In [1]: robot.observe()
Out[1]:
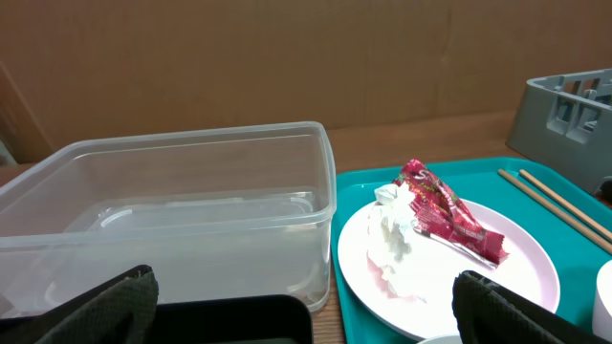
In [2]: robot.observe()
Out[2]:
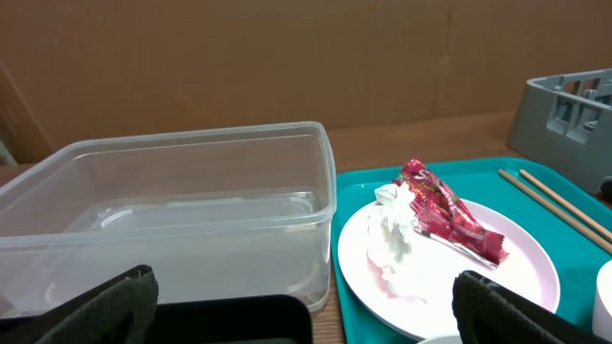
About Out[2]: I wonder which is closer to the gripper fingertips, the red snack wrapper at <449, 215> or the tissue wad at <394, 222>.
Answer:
tissue wad
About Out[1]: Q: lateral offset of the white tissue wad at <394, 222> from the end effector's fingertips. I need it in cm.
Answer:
8.1 right
